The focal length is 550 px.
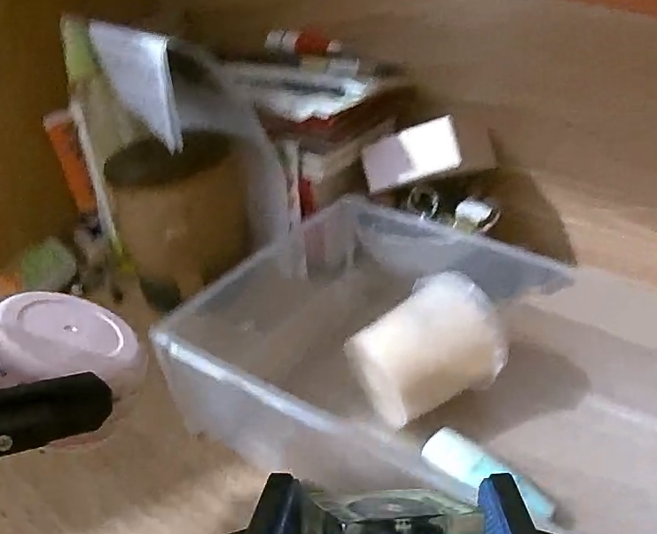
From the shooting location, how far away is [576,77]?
337mm

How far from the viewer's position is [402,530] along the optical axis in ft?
0.347

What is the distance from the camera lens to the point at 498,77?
0.370 m

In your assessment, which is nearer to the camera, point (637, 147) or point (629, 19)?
point (629, 19)

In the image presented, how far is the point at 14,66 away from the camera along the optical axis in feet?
1.297

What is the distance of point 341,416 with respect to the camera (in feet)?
0.984

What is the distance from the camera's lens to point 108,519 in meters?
0.252

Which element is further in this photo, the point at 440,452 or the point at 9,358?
the point at 440,452

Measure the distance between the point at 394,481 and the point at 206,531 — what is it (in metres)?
0.113

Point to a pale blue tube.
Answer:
(483,467)

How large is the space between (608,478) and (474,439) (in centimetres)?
7.7

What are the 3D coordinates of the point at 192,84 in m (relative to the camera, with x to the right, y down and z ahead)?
(-0.096, -0.129, 0.361)

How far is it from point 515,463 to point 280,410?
0.438ft

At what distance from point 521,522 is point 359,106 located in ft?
1.055

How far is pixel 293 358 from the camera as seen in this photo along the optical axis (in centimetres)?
33.8

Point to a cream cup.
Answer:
(424, 355)

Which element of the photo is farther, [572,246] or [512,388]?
[572,246]

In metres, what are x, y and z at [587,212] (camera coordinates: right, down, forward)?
(0.191, -0.046, 0.376)

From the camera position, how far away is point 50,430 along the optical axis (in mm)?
137
